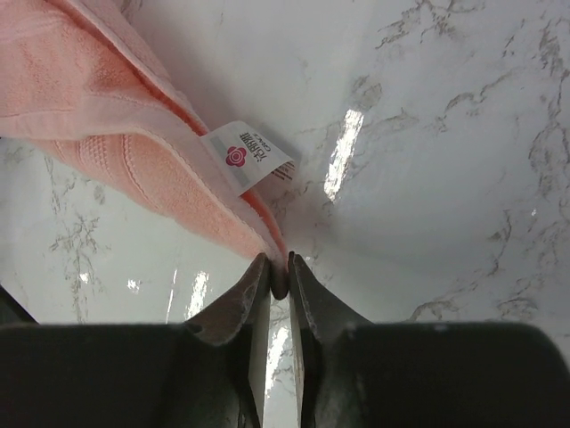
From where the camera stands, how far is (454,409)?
0.098ft

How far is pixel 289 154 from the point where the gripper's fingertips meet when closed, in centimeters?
4.9

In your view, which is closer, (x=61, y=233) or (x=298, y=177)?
(x=298, y=177)

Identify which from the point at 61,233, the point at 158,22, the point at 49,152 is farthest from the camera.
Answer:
the point at 61,233

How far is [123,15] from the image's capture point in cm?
19.7

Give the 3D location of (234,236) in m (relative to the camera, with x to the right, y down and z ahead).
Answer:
(-0.021, 0.010, 0.153)

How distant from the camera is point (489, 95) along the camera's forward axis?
116 millimetres

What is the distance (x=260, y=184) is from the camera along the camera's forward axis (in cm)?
17.0

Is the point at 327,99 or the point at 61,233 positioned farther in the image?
the point at 61,233

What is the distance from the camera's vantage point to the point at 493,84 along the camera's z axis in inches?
4.53

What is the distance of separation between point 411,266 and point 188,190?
0.328 ft

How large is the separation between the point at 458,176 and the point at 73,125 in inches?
7.69

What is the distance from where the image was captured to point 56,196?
0.27 m

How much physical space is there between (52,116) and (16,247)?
18.5cm

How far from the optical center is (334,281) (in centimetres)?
15.9

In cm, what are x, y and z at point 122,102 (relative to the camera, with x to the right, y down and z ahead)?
(-7.2, -5.0, 15.5)

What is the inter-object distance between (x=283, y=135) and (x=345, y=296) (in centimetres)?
7.8

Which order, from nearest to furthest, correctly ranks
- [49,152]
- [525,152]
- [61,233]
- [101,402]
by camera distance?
[101,402]
[525,152]
[49,152]
[61,233]

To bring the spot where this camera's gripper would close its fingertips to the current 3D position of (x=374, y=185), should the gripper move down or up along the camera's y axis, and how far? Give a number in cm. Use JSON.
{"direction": "up", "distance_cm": 3.2}

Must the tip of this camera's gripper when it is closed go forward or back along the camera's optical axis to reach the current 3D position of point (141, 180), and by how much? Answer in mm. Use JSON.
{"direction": "forward", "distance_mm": 19}

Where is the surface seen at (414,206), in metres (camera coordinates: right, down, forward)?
(0.051, -0.003, 0.135)

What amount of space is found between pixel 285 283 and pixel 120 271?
6.08 inches

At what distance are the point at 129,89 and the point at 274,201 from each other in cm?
8.5

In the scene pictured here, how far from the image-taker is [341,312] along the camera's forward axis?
86mm

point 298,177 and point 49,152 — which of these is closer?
point 298,177

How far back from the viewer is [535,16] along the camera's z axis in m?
0.11

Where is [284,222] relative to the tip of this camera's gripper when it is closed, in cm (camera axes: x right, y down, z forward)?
(0.2, -1.7, 1.8)
